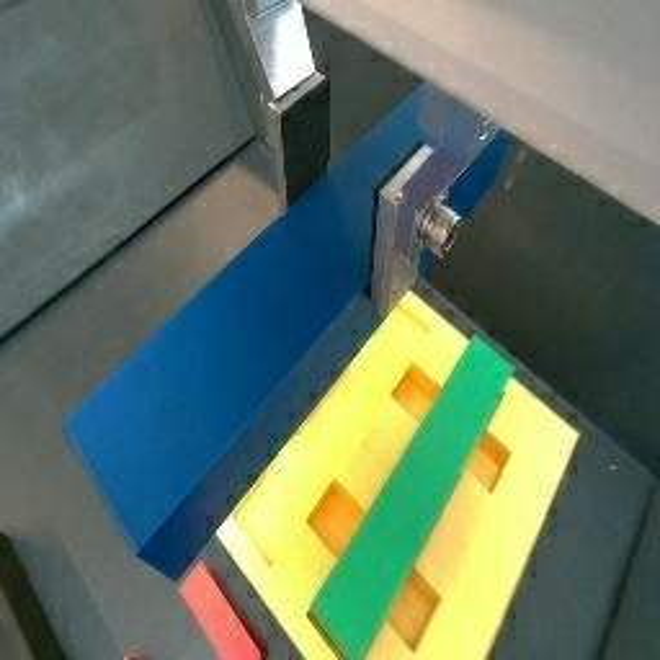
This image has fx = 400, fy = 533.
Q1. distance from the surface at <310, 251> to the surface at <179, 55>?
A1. 45.5 cm

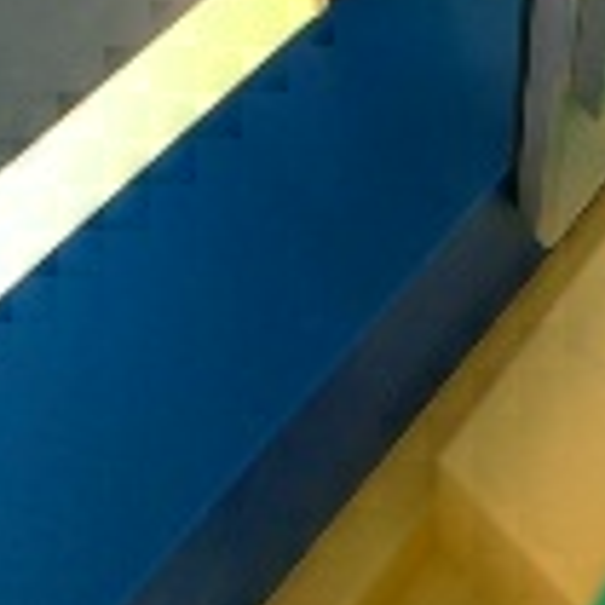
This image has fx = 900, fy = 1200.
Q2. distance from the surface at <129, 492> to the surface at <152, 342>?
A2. 1.6 cm

